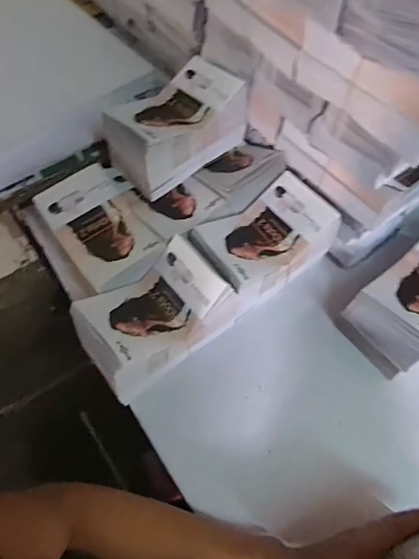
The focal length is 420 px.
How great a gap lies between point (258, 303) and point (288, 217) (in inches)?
4.76

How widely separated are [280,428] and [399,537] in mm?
168

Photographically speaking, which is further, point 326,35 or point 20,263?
point 20,263

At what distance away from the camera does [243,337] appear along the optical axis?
562 mm

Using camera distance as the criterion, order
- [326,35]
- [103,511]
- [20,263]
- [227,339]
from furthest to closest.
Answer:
1. [20,263]
2. [227,339]
3. [326,35]
4. [103,511]

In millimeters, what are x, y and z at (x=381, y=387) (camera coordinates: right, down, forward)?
(217, 135, 535)

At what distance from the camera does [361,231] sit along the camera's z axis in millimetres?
548

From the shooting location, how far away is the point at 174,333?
0.492 meters

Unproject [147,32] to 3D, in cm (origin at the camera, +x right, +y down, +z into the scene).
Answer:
(-10.4, -41.7, 71.7)

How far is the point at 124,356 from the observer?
43.8 cm

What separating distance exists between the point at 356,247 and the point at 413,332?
0.143 meters

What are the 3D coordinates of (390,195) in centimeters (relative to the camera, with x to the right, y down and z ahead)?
(21.0, -9.7, 49.1)

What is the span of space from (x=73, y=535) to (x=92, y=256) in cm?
30.5

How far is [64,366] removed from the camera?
131.4cm

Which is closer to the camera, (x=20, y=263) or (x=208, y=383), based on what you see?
(x=208, y=383)

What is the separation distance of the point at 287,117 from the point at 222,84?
0.100 meters

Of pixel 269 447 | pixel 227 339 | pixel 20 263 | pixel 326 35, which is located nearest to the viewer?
pixel 326 35

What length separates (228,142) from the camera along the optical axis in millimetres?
621

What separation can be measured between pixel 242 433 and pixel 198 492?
8.4 cm

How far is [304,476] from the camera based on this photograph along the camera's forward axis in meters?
0.495

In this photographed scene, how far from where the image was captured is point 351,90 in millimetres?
444

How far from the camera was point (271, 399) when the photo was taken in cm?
53.4

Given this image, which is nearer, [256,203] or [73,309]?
[73,309]
